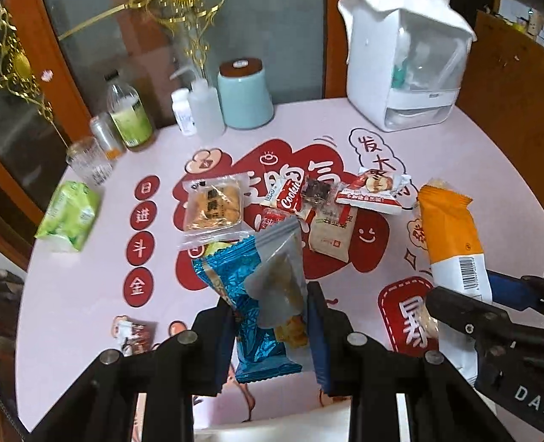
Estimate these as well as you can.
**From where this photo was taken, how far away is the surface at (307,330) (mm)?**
It's 103 mm away.

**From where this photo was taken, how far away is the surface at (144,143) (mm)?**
It's 517 mm away.

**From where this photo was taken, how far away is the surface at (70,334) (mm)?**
It's 294 mm away.

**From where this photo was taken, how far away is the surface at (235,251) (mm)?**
It's 110 mm away.

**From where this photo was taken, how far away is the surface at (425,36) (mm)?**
It's 347 mm away.

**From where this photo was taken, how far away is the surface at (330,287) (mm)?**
It's 329 mm away.

